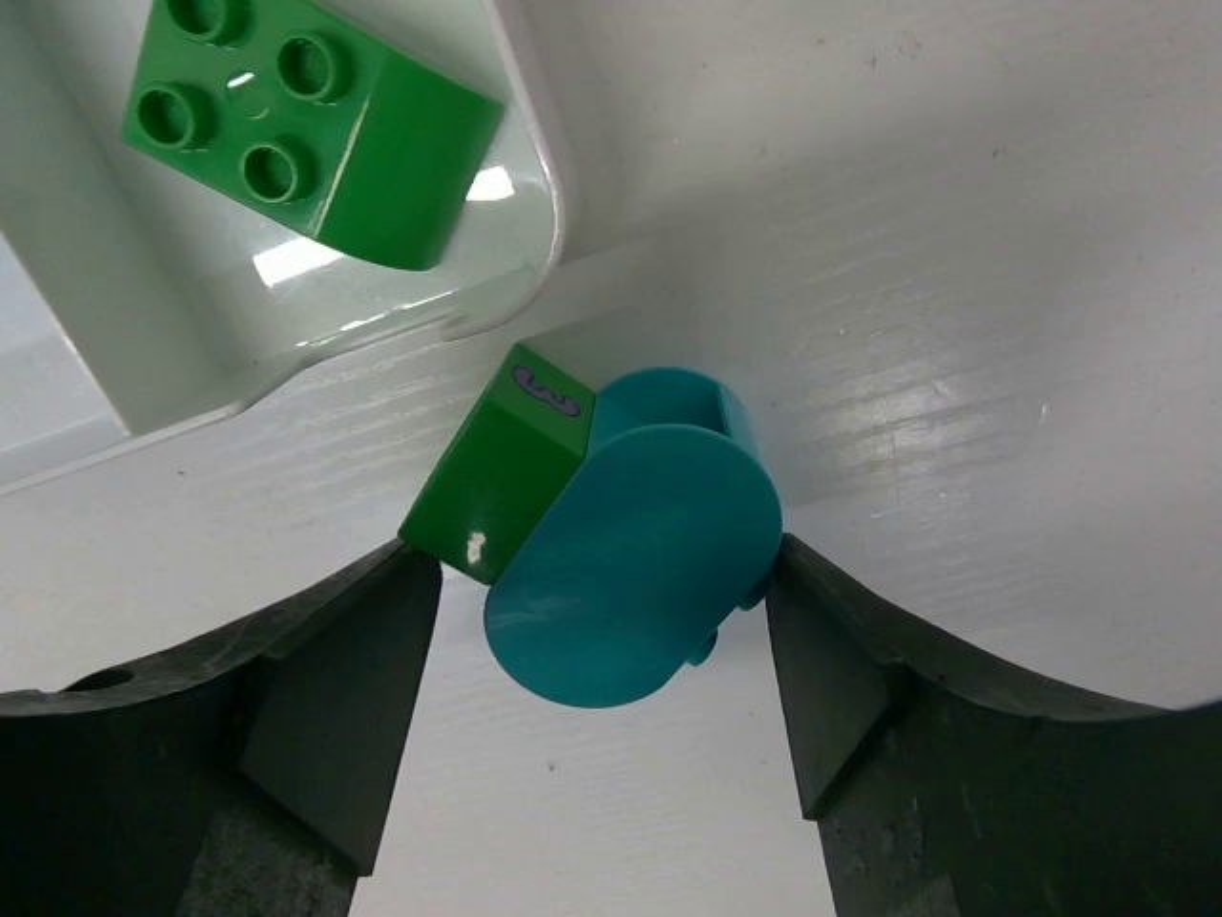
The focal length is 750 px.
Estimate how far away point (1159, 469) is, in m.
0.155
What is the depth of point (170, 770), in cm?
6.3
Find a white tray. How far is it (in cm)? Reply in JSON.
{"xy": [159, 306], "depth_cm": 13.6}
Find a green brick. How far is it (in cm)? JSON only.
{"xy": [516, 453], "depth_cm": 12.3}
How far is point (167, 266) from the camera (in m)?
0.140
